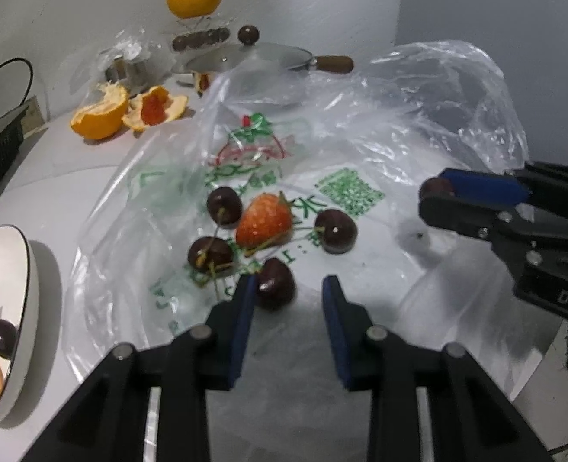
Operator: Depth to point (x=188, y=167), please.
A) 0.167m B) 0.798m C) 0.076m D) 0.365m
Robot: A
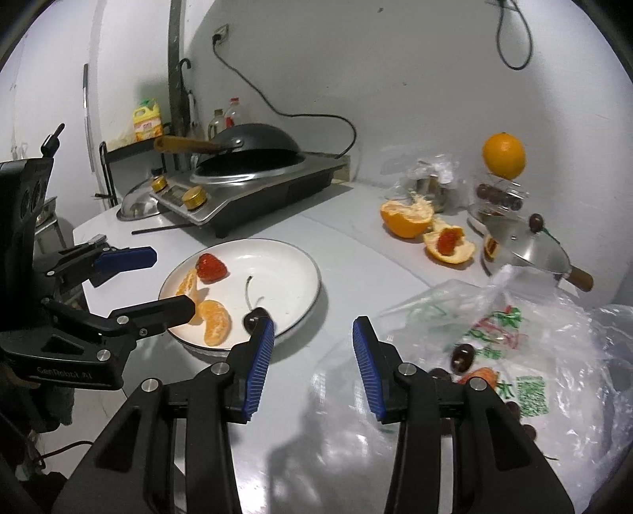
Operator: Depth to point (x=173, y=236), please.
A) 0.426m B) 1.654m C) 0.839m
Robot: A
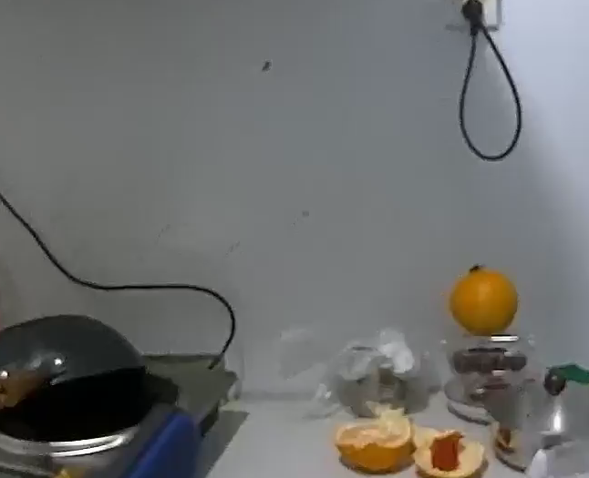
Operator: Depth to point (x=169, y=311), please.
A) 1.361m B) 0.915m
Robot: B
